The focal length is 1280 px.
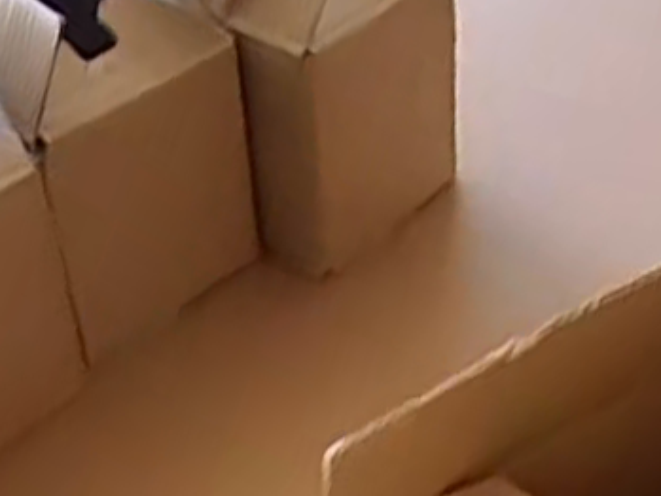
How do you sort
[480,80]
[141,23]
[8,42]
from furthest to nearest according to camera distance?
1. [480,80]
2. [141,23]
3. [8,42]

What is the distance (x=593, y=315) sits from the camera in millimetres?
429

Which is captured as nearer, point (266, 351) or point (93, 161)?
point (93, 161)

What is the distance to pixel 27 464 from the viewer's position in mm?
779

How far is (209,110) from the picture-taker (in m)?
0.70

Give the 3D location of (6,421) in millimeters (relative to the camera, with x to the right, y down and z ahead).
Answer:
(-192, 103, 756)

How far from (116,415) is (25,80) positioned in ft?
0.80

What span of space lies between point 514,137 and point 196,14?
0.70 metres

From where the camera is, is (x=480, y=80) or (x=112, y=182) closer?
(x=112, y=182)

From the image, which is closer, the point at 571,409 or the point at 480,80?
the point at 571,409

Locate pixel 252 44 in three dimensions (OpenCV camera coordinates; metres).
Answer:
(-0.043, -0.112, 0.702)

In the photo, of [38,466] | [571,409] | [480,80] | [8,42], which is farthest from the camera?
[480,80]

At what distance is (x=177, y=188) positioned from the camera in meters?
0.71

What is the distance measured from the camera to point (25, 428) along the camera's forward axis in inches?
30.25

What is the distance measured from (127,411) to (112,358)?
0.04 m

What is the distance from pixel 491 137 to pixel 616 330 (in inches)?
35.76

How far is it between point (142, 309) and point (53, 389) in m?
0.07

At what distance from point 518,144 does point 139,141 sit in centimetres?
76.7

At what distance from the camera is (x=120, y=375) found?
30.65 inches

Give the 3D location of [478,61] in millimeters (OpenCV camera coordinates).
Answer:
(137, -174, 1194)

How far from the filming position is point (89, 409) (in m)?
0.78

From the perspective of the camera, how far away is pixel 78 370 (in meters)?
0.76

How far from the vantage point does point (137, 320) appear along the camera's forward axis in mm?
758
